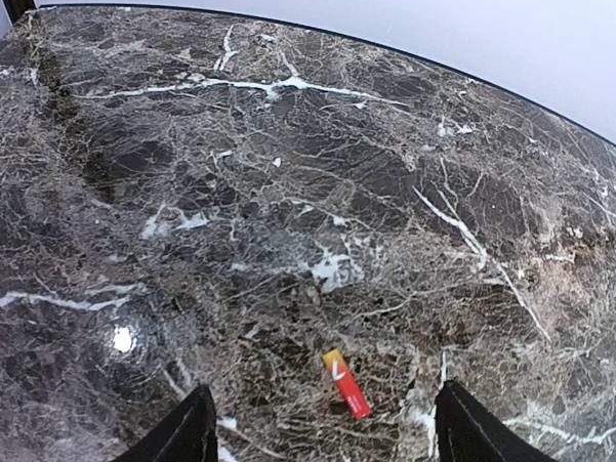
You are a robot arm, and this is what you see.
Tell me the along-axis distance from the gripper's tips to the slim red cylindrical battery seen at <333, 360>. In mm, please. approx. 76 mm
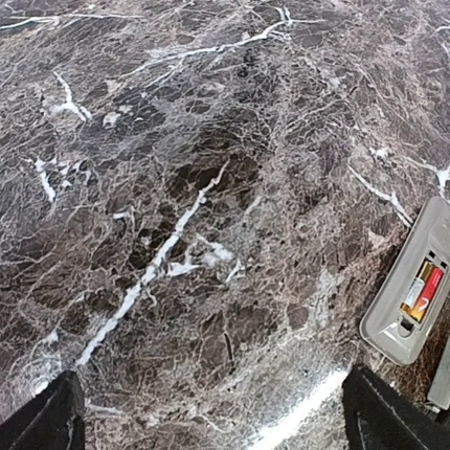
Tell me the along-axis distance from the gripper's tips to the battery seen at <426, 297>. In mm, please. approx. 103 mm
